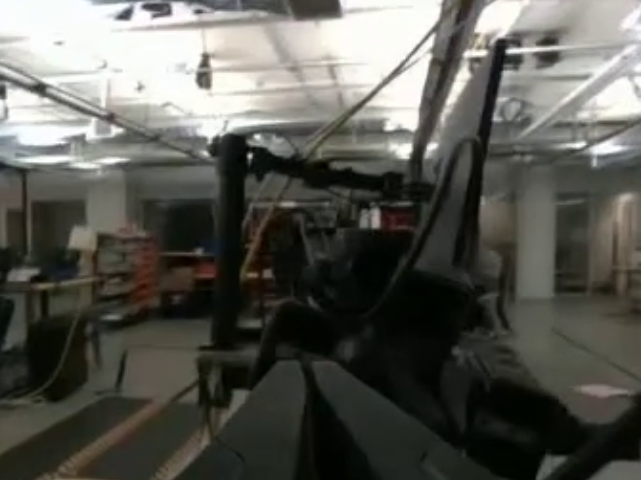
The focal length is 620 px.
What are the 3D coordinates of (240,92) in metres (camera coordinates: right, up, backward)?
(-0.651, 1.164, -4.964)

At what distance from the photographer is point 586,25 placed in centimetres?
340.1

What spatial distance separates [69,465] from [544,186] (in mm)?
3518

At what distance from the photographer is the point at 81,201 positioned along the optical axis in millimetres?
5325

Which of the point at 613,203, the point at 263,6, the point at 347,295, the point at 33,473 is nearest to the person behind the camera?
the point at 347,295

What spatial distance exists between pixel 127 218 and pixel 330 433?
5.607 metres

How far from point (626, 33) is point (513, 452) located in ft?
11.380

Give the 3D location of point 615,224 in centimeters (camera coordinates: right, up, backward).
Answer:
(198.6, 9.4, -446.8)

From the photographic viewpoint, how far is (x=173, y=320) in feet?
19.199

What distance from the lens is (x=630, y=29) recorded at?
3183 millimetres

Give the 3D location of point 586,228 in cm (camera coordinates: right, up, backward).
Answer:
(180.5, 6.9, -448.3)

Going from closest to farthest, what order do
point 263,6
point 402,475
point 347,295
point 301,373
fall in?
point 402,475 → point 301,373 → point 347,295 → point 263,6

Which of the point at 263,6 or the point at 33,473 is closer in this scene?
the point at 33,473

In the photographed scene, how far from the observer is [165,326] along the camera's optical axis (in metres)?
5.794

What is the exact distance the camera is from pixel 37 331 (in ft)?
14.302

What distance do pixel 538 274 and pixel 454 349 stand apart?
169.94 inches

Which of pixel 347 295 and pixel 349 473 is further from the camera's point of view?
pixel 347 295

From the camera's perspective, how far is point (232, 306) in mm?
1158

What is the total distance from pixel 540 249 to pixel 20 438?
11.768 feet

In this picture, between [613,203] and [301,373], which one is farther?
[613,203]

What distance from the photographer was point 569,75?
363.9 centimetres

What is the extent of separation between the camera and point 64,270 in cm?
488.7

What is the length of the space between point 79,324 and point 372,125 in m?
2.632
